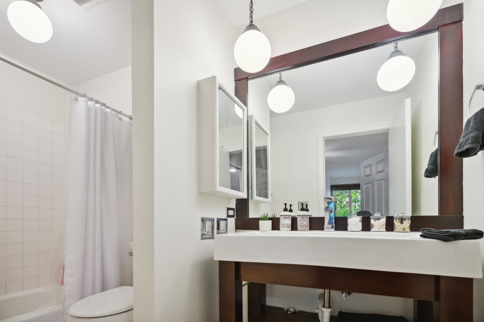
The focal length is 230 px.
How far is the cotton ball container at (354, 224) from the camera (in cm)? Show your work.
Opposite edges: (354, 216), (354, 231)
Actual span ≈ 8.6 cm
Apparent span = 231 − 216 = 15 px
Distance from the camera = focal length × actual span / apparent span = 230 × 8.6 / 15 = 131.9 cm
